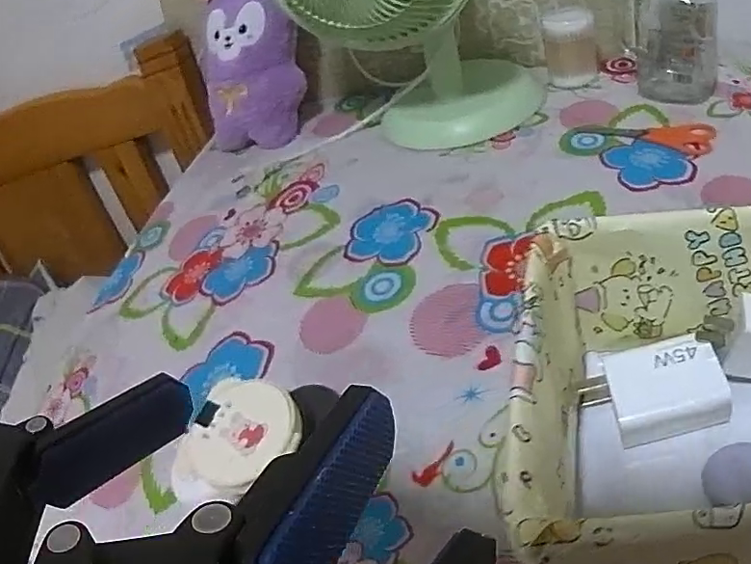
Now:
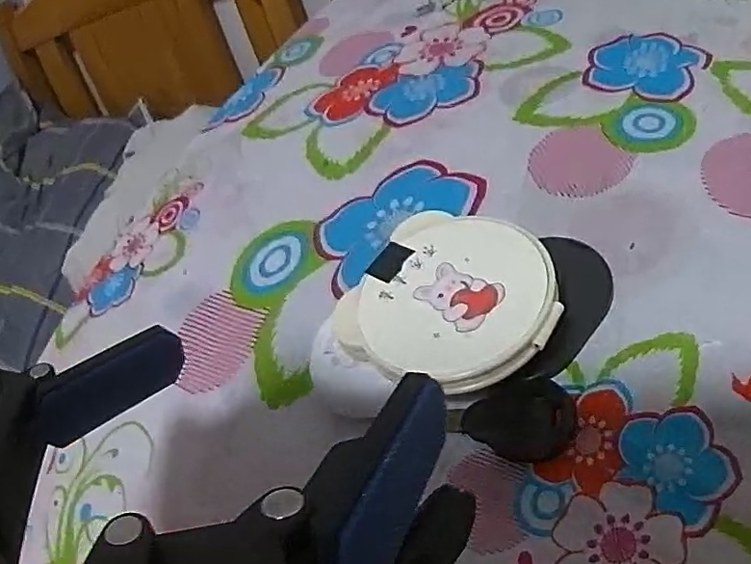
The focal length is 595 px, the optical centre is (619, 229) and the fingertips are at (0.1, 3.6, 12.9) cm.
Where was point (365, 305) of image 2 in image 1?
[194, 443]
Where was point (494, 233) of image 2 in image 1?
[263, 391]
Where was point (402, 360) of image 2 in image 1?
[216, 476]
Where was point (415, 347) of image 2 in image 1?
[221, 467]
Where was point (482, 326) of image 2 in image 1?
[254, 451]
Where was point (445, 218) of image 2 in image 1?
[237, 382]
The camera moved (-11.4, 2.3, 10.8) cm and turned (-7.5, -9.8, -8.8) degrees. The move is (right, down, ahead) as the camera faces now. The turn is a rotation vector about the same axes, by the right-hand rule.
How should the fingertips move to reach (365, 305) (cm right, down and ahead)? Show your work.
Match in image 1: (194, 443)
Lens distortion: too large to triangulate
Estimated depth ≈ 19.7 cm
Right of the camera ≈ -9.0 cm
Down from the camera ≈ 2.7 cm
Offset = (right, down, depth) - fingertips = (-9.0, 2.7, 19.7) - (0.1, 3.6, 12.9) = (-9.1, -0.9, 6.8) cm
Between the fingers? no
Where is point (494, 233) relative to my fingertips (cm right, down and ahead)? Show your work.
Match in image 1: (263, 391)
Lens distortion: too large to triangulate
Estimated depth ≈ 21.9 cm
Right of the camera = (x - centre x) · depth / focal length = (494 - 619) · 21.9 / 595 = -4.6 cm
Down from the camera = (y - centre y) · depth / focal length = (233 - 229) · 21.9 / 595 = 0.1 cm
Offset = (right, down, depth) - fingertips = (-4.6, 0.1, 21.9) - (0.1, 3.6, 12.9) = (-4.7, -3.5, 9.0) cm
Between the fingers? no
